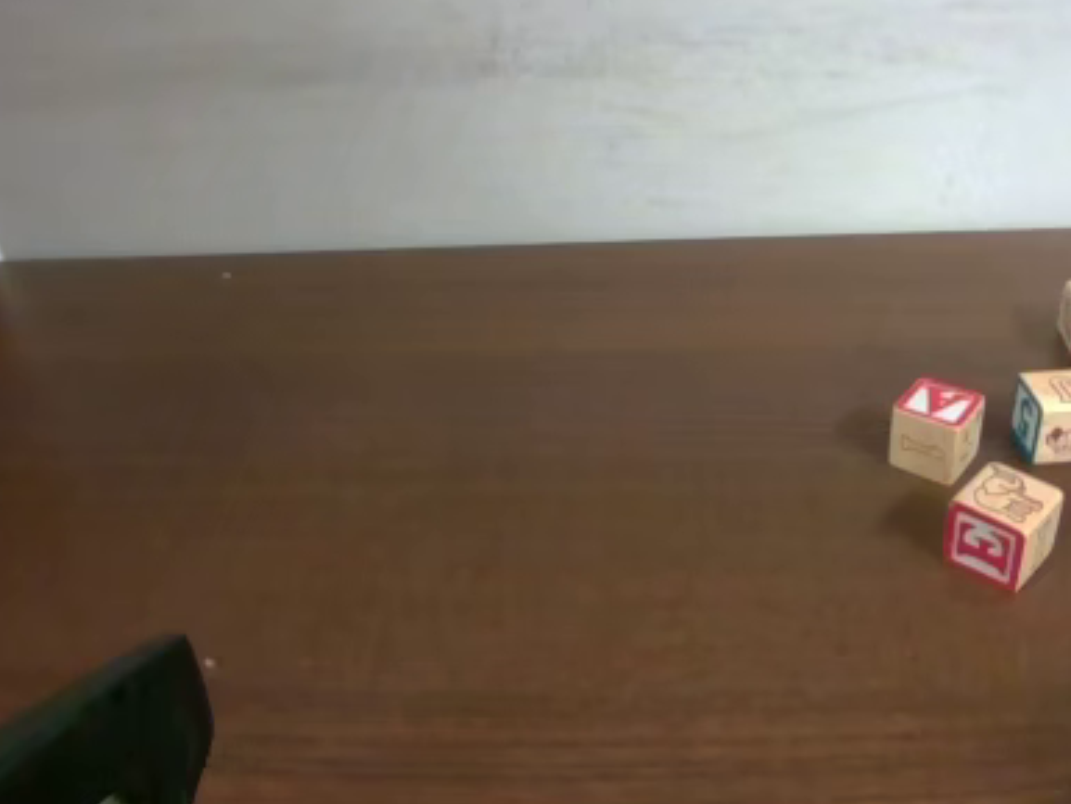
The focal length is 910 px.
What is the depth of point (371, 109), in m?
0.608
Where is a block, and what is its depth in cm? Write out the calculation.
Location: (1002, 521)
Endpoints: (980, 574), (1023, 474)
Apparent span = √((1023 - 980)² + (574 - 474)²) = 109 px
True span ≈ 4.0 cm
Depth = focal length · true span / apparent span = 910 · 4.0 / 109 = 33.4 cm
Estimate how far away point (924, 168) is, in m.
0.601
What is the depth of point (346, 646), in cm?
32.6
